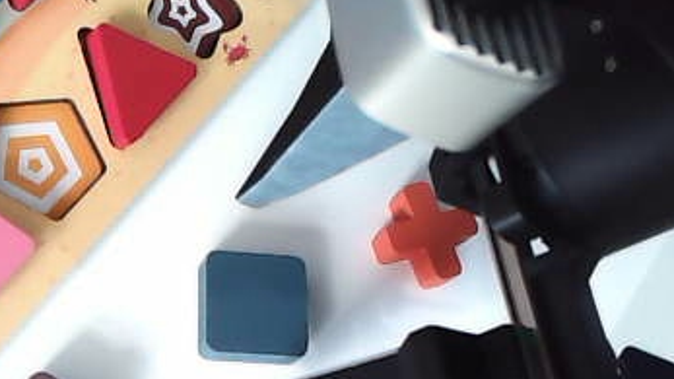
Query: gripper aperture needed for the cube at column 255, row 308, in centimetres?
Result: It measures about 3.5 centimetres.
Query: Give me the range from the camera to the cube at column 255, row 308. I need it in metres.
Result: The depth is 0.266 metres.
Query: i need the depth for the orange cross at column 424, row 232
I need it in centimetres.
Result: Maybe 28.8 centimetres.
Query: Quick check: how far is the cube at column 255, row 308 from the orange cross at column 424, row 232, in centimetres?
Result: That's roughly 6.5 centimetres.
